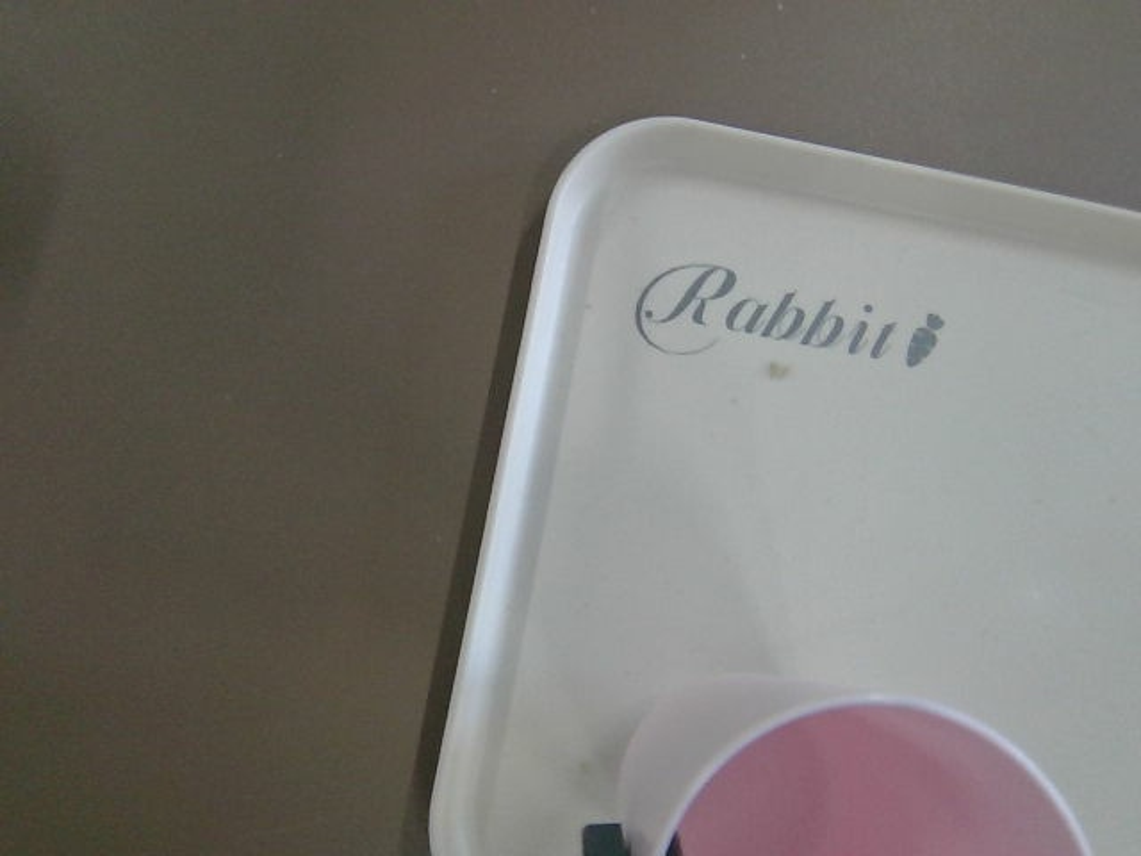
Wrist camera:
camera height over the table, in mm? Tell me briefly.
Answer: It's 226 millimetres up.
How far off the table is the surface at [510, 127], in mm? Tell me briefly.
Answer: It's 0 millimetres up.
